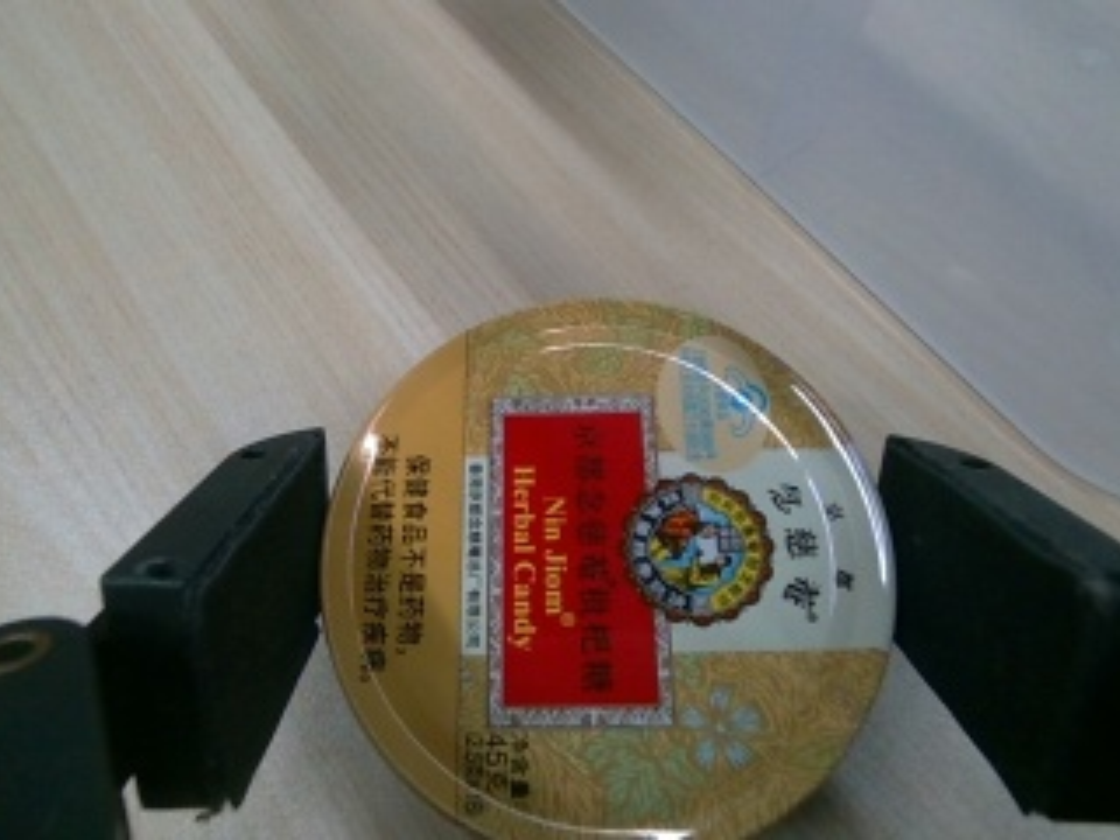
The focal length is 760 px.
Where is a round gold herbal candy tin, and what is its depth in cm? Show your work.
Location: (610, 586)
Opposite edges: (323, 568), (890, 568)
Size in pixels = 890 - 323 = 567 px
Real size ≈ 6.8 cm
Distance from the camera = focal length × real size / size in pixels = 760 × 6.8 / 567 = 9.1 cm
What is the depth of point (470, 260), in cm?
13.6
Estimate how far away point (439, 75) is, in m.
0.15
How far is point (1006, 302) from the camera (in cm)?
12.8
